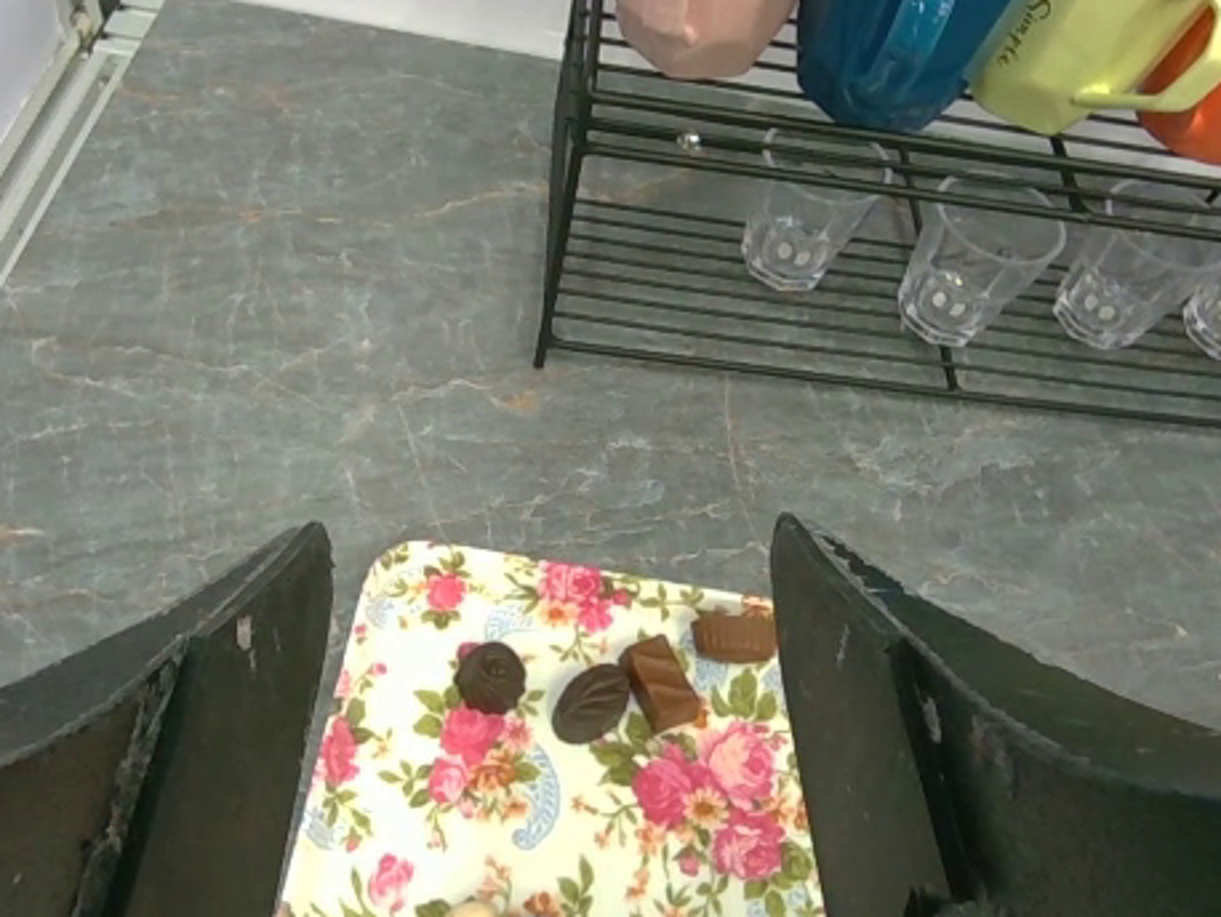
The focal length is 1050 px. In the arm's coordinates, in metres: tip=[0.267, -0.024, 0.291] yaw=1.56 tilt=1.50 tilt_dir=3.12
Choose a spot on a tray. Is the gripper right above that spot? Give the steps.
Tray: pixel (662, 851)
Going straight down, the gripper lands at: (458, 911)
Offset right in the image ~ 0.077 m
Offset up in the image ~ 0.024 m
Image right, in the arm's axes = (cos(yaw), sin(yaw)) = (cos(1.56), sin(1.56)) = (0.011, 1.000)
Image up, in the arm's axes = (-sin(yaw), cos(yaw)) = (-1.000, 0.011)
Move = offset right * image right + offset up * image up = 0.077 * (0.011, 1.000) + 0.024 * (-1.000, 0.011) = (-0.023, 0.077) m
Target = tip + move = (0.267, -0.024) + (-0.023, 0.077) = (0.244, 0.053) m
Distance to move = sqrt((-0.023)**2 + 0.077**2) = 0.080 m
Lined up (within 0.02 m)? 0.080 >= 0.02, so no
